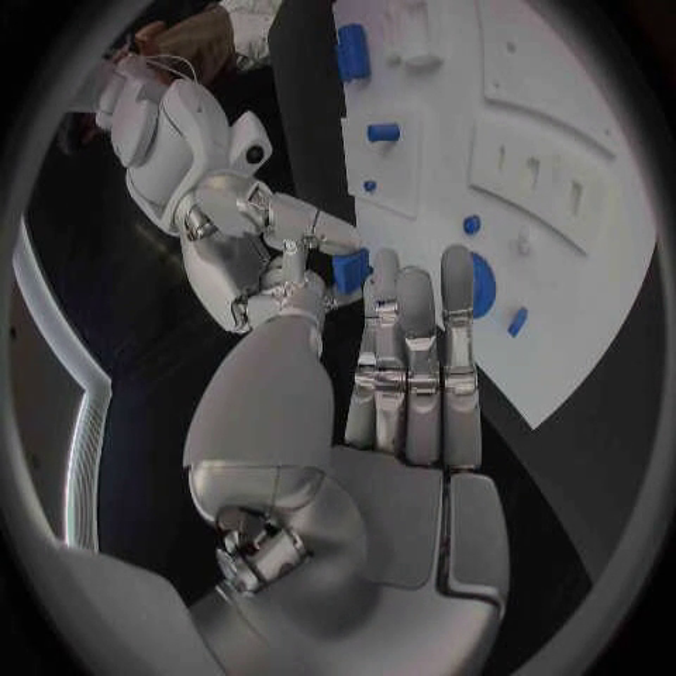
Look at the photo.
The spot at 330,144 from the spot at 310,195, distance, in cm? A rough figure will do. Number only.
19
Find the depth of the spot at 373,247. (in cm) A rough figure will do. Number only.
32
Give the depth of the spot at 489,269 relative to the camera. (in cm) A rough figure will do. Number only.
15
Out of the spot at 310,195 and the spot at 440,182, which one is the farther away?
spot at 310,195
Give the depth of the spot at 206,351 relative to the camera. (in cm) A rough figure will do. Number only.
94
how far away is the spot at 217,361 from the camera in this shot
(in cm) A rough figure will do. Number only.
89
the depth at the spot at 330,144, in cm? A rough figure will do. Number only.
30
